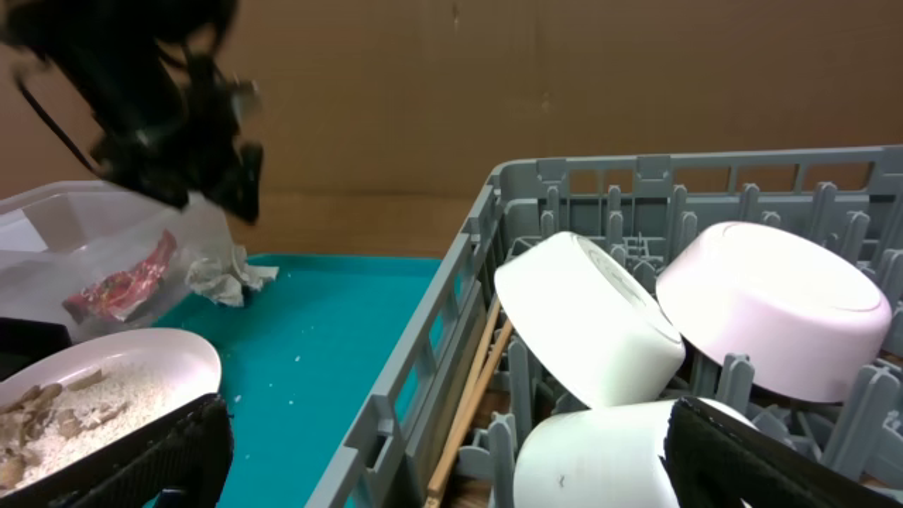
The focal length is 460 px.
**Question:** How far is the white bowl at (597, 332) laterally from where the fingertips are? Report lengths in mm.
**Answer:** Right by 73 millimeters.

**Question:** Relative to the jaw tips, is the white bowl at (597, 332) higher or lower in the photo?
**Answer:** Higher.

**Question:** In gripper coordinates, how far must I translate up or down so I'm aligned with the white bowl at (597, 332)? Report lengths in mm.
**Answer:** Down by 57 millimeters.

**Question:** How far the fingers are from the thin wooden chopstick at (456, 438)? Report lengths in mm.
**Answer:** Approximately 182 millimeters.

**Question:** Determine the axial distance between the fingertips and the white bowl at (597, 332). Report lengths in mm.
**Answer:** Approximately 116 millimeters.

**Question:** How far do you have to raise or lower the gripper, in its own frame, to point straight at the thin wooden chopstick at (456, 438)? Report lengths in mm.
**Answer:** Down by 134 millimeters.

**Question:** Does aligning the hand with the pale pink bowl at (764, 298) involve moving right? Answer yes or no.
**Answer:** Yes.

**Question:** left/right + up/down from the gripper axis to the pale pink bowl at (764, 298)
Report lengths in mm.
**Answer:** Right by 162 millimeters and down by 47 millimeters.

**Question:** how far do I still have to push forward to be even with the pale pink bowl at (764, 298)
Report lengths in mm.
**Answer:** Approximately 132 millimeters.

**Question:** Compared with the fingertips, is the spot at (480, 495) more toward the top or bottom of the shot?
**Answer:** Bottom.

